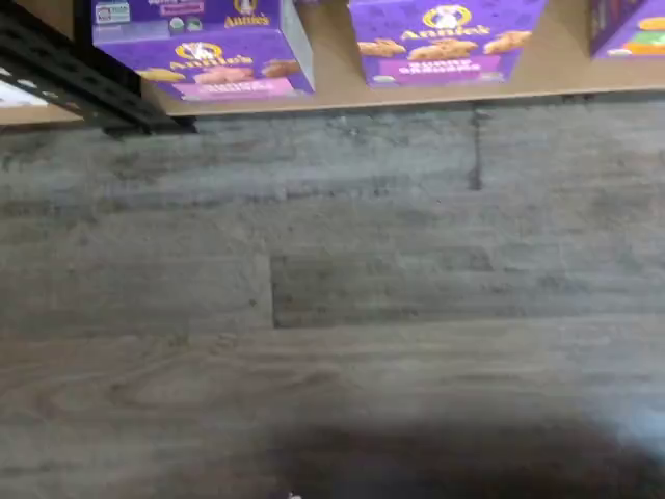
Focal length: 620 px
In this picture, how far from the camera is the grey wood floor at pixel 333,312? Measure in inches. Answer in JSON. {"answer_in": 27.7}
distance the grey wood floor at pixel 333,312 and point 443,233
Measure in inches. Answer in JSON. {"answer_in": 5.9}
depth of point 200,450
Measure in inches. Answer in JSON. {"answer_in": 28.2}
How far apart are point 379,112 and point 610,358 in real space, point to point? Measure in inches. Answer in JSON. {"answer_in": 14.3}
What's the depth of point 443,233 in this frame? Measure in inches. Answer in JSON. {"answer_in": 27.2}
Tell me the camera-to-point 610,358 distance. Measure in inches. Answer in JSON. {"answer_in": 26.3}
